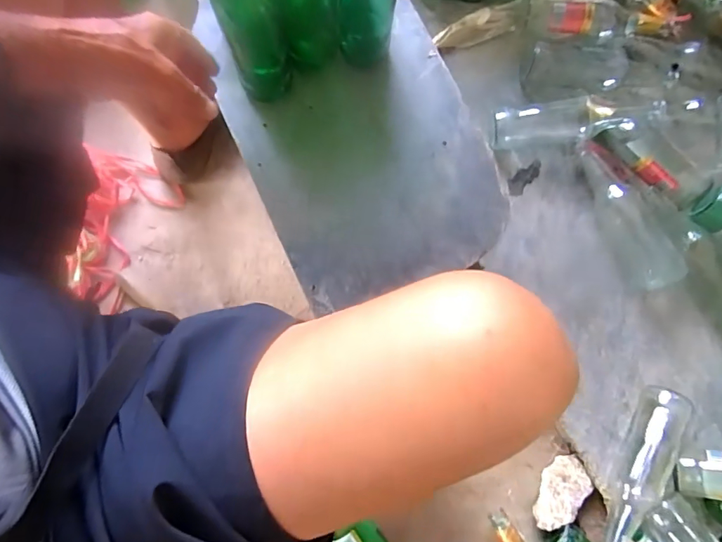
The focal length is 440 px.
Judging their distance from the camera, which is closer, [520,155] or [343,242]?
[343,242]

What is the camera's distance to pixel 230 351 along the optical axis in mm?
309

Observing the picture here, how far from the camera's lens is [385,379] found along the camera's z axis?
23.3 cm

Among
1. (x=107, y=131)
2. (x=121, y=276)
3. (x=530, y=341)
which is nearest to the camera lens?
(x=530, y=341)

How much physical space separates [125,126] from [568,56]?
786mm

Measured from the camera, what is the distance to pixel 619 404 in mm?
710

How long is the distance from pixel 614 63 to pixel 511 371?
0.783m

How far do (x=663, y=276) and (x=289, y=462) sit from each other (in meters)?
0.717

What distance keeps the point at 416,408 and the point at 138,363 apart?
210mm

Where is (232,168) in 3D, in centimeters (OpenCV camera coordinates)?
(-22.4, -17.8, 77.1)

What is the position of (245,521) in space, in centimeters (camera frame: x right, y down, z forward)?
(-6.8, 14.7, 25.9)

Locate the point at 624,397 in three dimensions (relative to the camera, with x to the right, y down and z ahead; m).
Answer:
(0.423, 0.203, 0.711)

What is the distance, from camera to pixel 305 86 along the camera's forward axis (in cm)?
58.3

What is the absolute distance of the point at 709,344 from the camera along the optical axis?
745mm

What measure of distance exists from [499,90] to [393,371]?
2.295 feet

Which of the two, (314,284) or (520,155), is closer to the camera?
(314,284)

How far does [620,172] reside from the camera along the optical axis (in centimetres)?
76.2

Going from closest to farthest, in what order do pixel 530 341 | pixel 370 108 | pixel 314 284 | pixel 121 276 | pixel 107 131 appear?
pixel 530 341 < pixel 314 284 < pixel 370 108 < pixel 121 276 < pixel 107 131

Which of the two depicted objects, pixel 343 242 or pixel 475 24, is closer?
pixel 343 242

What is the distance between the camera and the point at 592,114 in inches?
29.21

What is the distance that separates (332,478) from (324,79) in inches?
19.95

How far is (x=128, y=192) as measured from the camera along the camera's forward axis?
29.77 inches

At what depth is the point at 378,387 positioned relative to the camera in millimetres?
233
